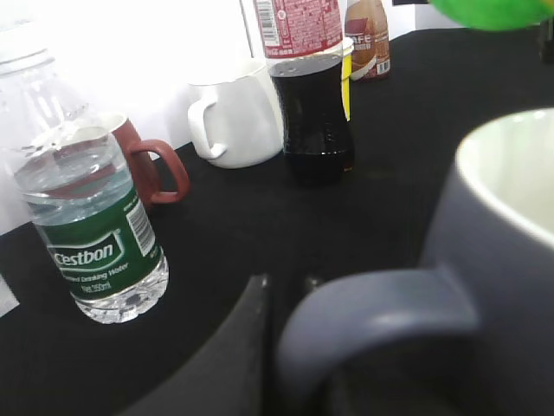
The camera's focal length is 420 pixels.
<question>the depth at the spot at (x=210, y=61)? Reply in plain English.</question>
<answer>From the lens, the spot at (x=210, y=61) is about 51.4 centimetres away.</answer>
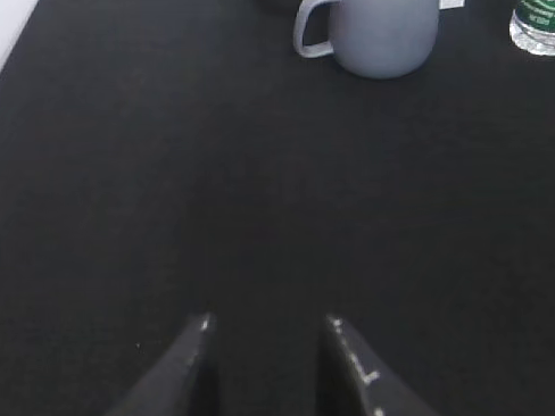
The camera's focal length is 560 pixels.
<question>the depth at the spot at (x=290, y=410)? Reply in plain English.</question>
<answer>From the lens, the spot at (x=290, y=410) is about 28.6 centimetres away.</answer>
